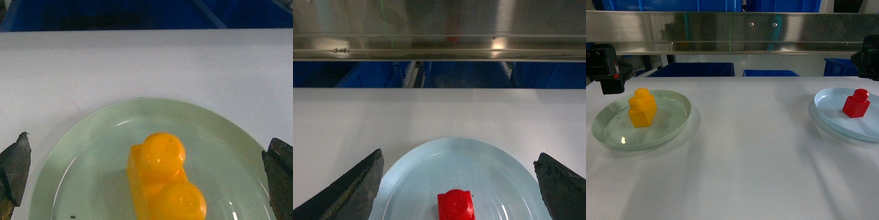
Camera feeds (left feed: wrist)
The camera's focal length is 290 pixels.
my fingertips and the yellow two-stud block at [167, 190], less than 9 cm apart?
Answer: Yes.
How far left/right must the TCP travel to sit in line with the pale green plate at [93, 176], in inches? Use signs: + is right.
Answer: -1.2
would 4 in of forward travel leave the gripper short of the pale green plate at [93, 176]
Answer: No.
